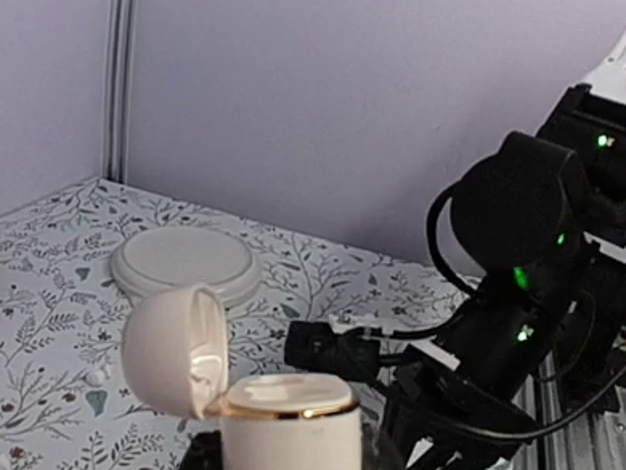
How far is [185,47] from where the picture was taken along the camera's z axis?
2.720 feet

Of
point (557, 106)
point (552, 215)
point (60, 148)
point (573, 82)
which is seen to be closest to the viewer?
point (552, 215)

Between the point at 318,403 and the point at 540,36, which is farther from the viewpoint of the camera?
the point at 540,36

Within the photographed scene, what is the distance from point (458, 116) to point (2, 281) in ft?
2.077

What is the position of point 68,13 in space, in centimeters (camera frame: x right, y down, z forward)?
(-37.0, -32.9, 72.0)

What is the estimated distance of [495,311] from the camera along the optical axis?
0.298m

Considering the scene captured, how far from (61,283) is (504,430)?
0.505 m

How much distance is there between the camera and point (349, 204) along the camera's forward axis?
2.758 ft

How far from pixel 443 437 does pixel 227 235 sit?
1.569 feet

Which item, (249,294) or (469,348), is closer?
(469,348)

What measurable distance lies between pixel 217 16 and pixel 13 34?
1.035 feet

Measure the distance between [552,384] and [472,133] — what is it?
14.43 inches

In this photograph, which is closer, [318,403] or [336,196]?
[318,403]

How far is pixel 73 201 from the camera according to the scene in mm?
795

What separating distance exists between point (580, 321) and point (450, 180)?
0.299 m

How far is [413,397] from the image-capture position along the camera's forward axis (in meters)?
0.300

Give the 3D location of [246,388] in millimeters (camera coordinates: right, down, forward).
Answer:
(-10, 24, 83)

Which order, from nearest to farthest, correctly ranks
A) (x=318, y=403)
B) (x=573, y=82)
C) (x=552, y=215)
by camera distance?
1. (x=318, y=403)
2. (x=552, y=215)
3. (x=573, y=82)

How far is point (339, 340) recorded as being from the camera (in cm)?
29.6

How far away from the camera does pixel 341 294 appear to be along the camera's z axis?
67.4 cm

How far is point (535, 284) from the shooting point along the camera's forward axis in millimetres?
254

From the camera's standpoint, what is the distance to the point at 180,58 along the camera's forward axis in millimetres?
839

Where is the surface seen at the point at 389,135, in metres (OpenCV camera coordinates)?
(0.112, -0.144, 0.784)
